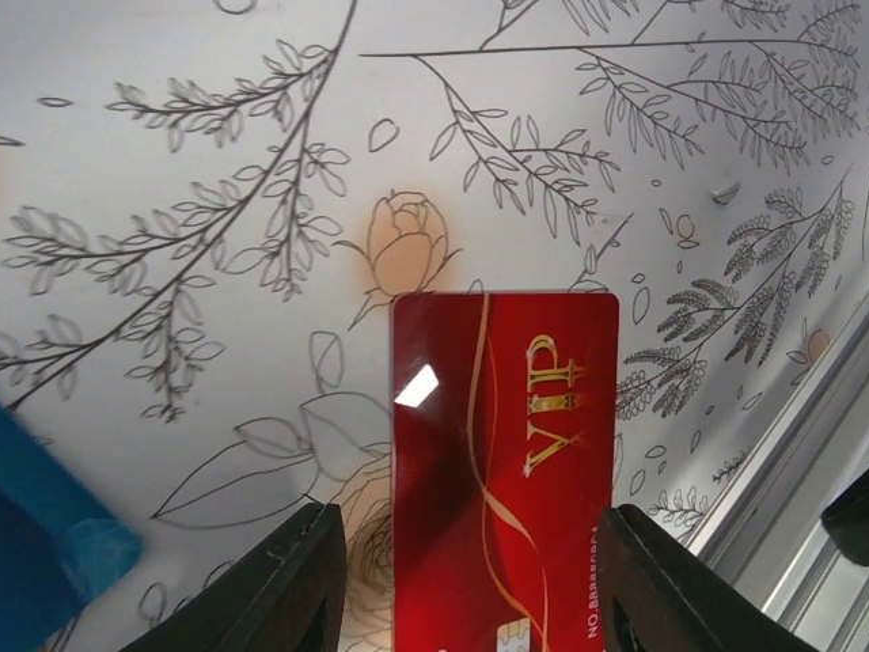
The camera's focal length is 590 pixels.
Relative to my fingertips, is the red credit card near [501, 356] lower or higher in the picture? higher
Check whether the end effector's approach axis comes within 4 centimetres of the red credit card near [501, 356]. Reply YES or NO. YES
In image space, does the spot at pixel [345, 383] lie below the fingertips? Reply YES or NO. NO
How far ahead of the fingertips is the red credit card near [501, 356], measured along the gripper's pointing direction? 3.3 centimetres
